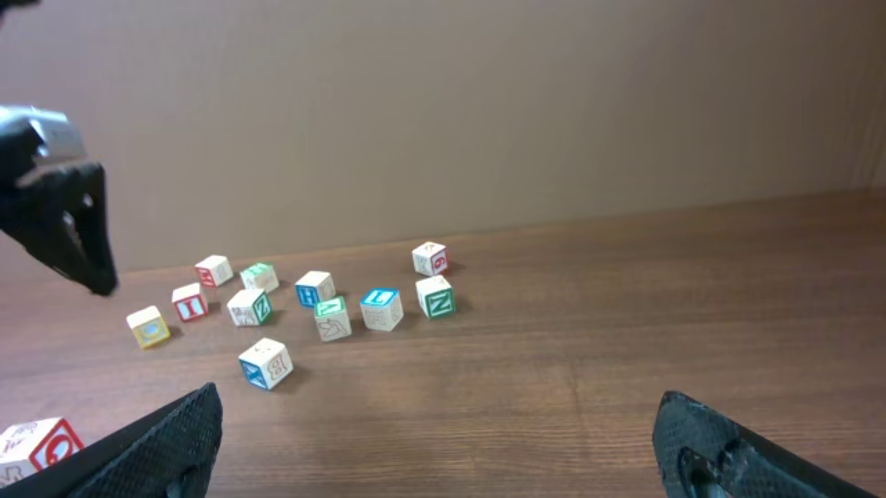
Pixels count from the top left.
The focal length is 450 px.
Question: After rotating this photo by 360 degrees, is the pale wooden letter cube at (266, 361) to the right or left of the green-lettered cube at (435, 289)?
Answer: left

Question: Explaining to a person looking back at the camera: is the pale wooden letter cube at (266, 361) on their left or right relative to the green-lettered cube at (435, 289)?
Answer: right

